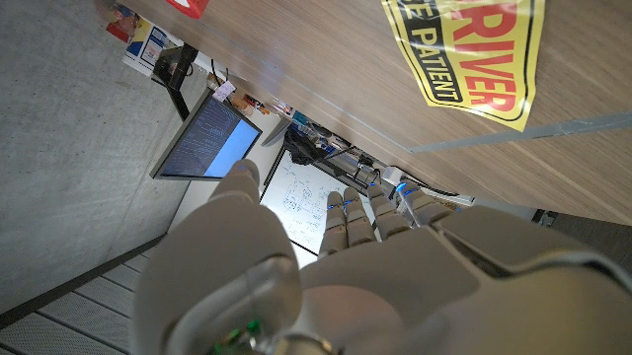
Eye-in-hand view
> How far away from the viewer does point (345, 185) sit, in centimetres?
226.0 centimetres
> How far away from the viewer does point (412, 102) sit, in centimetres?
29.7 centimetres
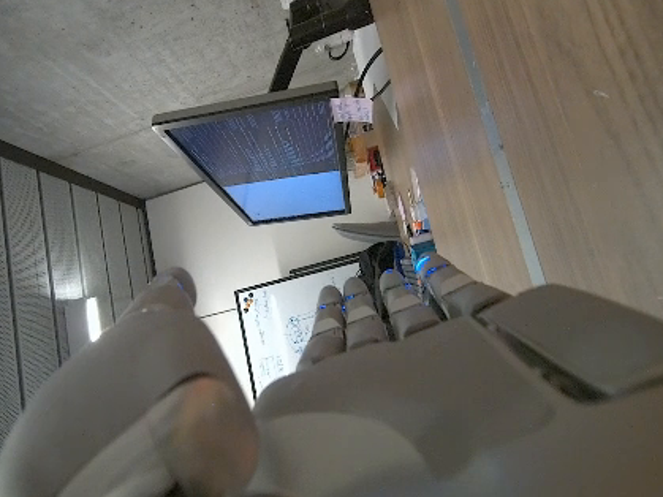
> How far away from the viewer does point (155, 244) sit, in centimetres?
235.3 centimetres
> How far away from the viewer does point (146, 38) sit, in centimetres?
119.8 centimetres
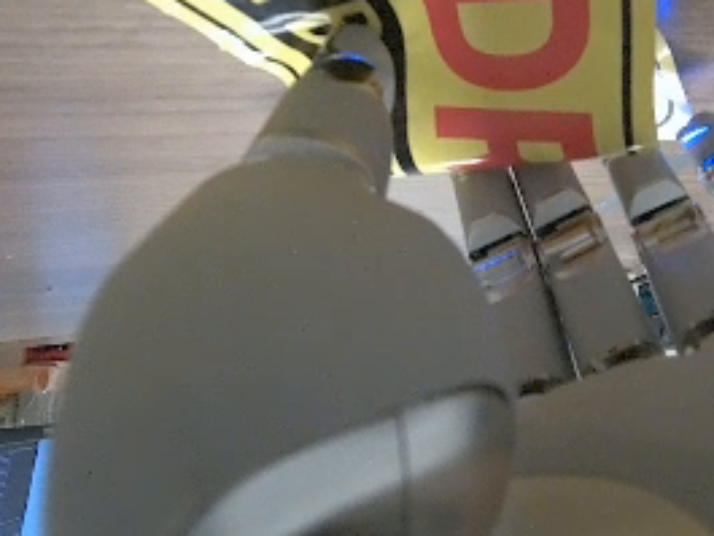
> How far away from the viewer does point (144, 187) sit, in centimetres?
25.6 centimetres
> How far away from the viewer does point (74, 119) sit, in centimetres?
19.4 centimetres
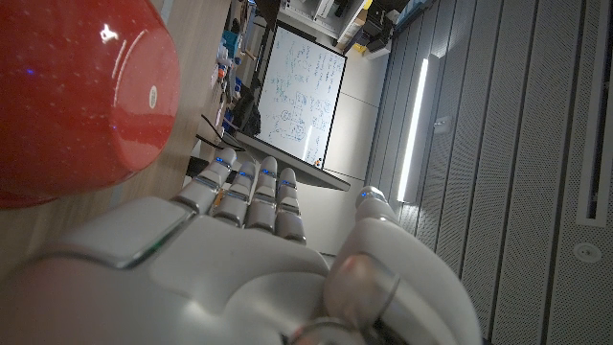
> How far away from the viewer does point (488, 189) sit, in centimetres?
127.9 centimetres
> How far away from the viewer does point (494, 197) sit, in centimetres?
123.8 centimetres
